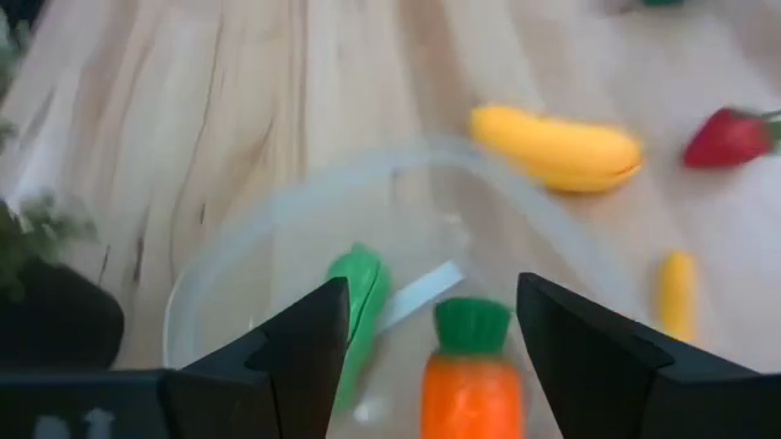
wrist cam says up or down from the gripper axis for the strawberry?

up

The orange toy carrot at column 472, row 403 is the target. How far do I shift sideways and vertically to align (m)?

right: 0.019, down: 0.057

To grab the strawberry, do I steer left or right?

right

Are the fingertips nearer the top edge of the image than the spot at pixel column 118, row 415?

yes

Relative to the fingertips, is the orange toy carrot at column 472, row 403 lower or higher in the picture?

lower

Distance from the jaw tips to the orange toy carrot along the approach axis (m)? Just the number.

0.018

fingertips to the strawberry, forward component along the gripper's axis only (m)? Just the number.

0.114

